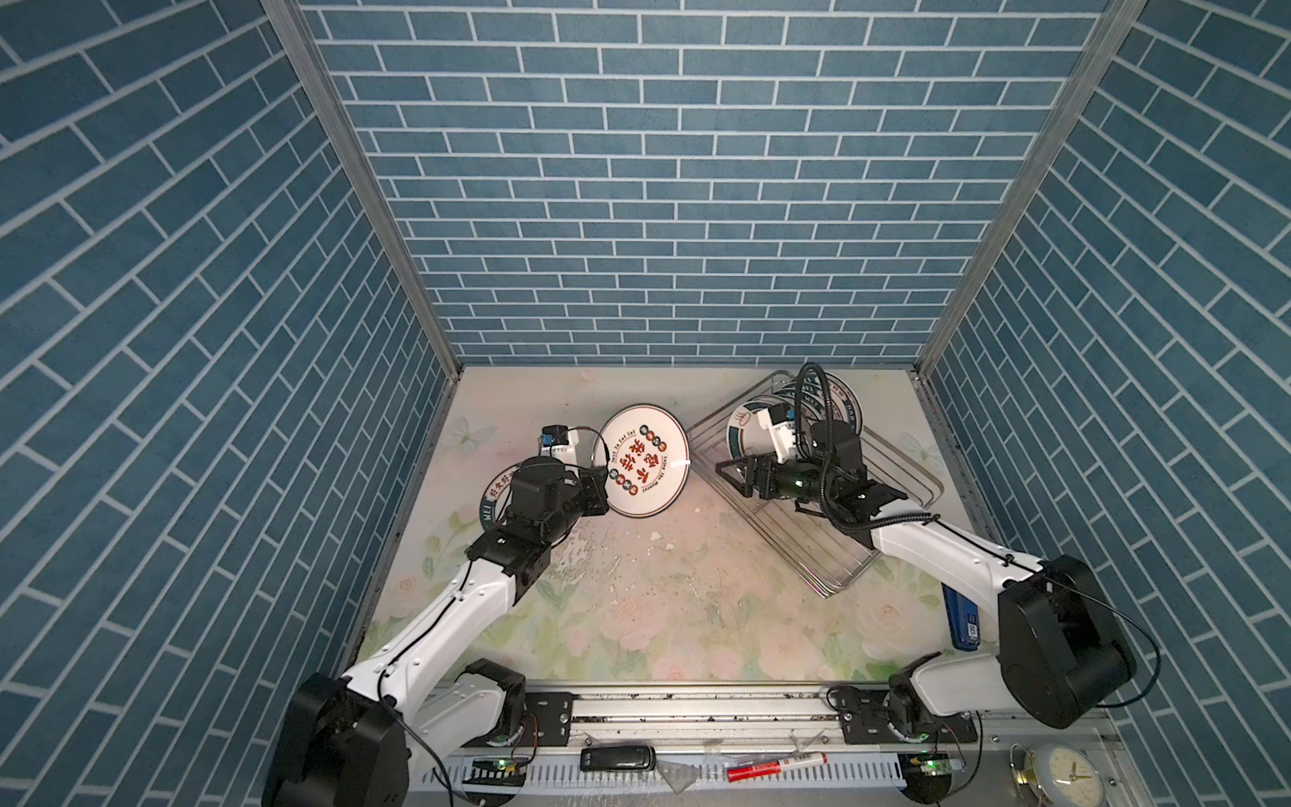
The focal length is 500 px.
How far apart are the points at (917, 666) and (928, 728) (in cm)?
10.9
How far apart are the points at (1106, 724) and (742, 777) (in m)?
0.57
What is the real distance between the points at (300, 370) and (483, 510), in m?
0.38
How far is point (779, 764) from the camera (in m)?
0.71
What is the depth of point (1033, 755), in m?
0.70
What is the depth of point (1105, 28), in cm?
72.8
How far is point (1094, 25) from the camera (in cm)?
74.3
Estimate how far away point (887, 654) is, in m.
0.82
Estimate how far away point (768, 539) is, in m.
0.92
